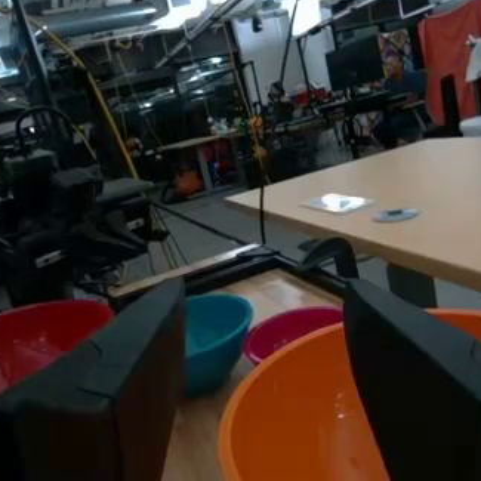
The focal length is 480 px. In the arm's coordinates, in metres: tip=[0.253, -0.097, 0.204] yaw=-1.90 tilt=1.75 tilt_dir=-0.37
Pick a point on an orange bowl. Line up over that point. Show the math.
Orange bowl: pixel (311, 410)
Going straight down, the gripper lands: below the image
Error right in the image ~ 0.020 m
Error up in the image ~ 0.208 m
Image right, in the arm's axes = (cos(yaw), sin(yaw)) = (cos(-1.90), sin(-1.90)) = (-0.323, -0.946)
Image up, in the arm's axes = (-sin(yaw), cos(yaw)) = (0.946, -0.323)
Move = error right * image right + error up * image up = 0.020 * (-0.323, -0.946) + 0.208 * (0.946, -0.323) = (0.190, -0.086) m
Target = tip + move = (0.253, -0.097) + (0.190, -0.086) = (0.443, -0.183) m
Distance to move = sqrt(0.190**2 + (-0.086)**2) = 0.209 m
Lined up before moving (within 0.02 m)? 0.209 >= 0.02, so no
